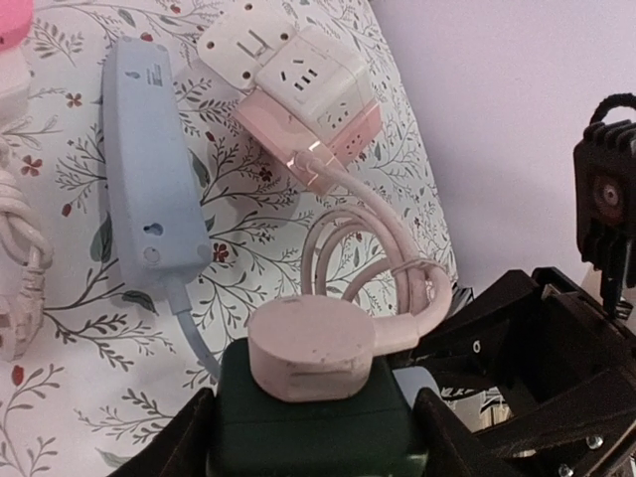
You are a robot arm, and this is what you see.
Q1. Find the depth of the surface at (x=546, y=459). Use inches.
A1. Estimated at 3.7 in.

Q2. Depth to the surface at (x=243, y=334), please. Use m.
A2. Approximately 0.246 m.

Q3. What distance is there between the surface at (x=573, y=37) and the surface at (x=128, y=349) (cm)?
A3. roughly 80.2 cm

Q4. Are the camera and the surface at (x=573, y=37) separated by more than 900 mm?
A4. Nope.

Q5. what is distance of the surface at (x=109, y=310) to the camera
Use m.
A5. It's about 0.175 m away.

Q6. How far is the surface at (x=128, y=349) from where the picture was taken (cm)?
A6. Looks like 17.8 cm.

